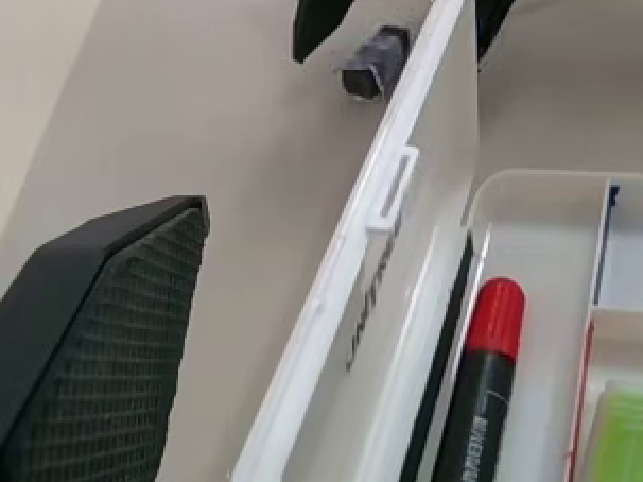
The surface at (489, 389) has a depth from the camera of 9.8 inches.
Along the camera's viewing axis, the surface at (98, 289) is 3.0 inches out.
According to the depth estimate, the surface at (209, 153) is 15.5 inches from the camera.
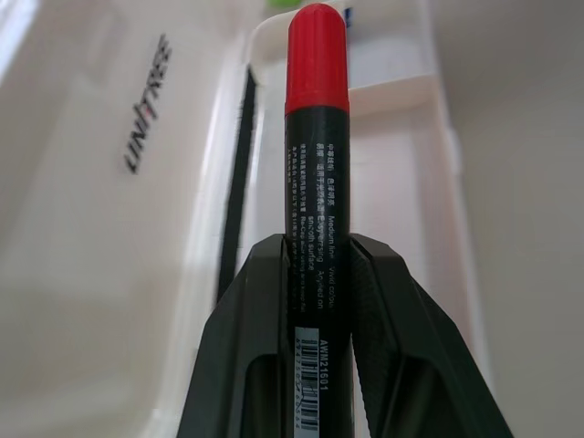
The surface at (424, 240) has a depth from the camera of 5.1 inches.
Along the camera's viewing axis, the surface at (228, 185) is 6.6 inches out.
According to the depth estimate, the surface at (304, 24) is 3.8 inches from the camera.
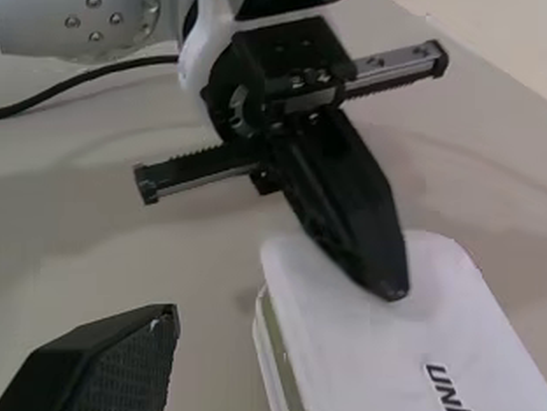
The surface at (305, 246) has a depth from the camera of 10.1 inches.
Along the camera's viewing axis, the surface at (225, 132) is 10.3 inches out.
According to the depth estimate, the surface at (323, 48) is 9.4 inches from the camera.
